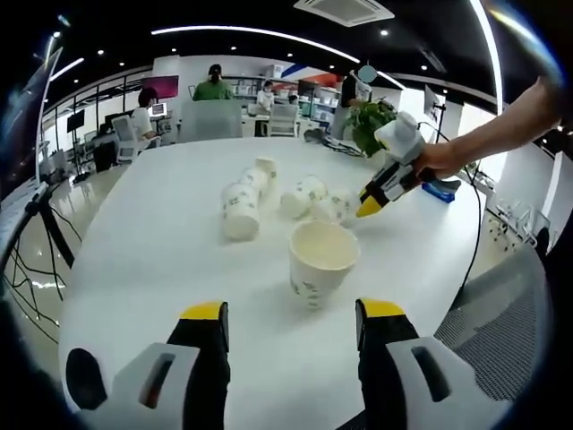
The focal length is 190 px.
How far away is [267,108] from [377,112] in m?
3.15

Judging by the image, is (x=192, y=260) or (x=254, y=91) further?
(x=254, y=91)

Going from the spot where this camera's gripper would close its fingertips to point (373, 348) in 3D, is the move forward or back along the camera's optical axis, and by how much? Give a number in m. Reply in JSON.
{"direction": "back", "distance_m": 0.066}

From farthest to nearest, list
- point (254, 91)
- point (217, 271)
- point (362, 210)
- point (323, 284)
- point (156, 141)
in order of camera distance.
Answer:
point (254, 91) → point (156, 141) → point (362, 210) → point (217, 271) → point (323, 284)

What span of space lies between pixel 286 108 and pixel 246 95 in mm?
2238

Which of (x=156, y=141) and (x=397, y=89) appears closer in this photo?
(x=156, y=141)

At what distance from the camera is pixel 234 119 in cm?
114.9

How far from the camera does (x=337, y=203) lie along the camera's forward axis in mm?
343

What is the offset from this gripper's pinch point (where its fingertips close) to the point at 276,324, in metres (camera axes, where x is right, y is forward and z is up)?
(-0.015, 0.064, -0.073)

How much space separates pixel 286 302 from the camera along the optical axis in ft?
0.71

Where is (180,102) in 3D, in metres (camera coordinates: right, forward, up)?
(-2.525, 3.171, 2.561)

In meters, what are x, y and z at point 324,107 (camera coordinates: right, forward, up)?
(0.858, 4.306, 2.827)

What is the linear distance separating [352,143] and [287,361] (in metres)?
1.39

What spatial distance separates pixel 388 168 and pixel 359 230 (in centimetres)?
13.5

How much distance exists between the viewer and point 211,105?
1.04m

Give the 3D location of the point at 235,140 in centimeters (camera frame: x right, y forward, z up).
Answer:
(-32.7, 99.6, 43.4)

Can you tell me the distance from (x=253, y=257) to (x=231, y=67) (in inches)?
198.91

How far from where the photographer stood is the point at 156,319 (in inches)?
6.23

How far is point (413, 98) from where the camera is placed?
3.82m

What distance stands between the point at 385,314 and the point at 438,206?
0.67 meters

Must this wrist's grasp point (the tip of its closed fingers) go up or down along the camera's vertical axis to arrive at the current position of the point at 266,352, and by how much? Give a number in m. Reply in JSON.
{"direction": "down", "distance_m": 0.092}

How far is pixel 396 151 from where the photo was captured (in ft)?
0.89

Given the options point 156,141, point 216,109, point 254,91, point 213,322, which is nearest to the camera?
point 213,322

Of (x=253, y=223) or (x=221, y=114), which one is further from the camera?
(x=221, y=114)

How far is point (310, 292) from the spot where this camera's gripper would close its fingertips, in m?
0.08

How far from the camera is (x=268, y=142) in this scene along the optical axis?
3.207 ft

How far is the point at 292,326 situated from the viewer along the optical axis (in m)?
0.19
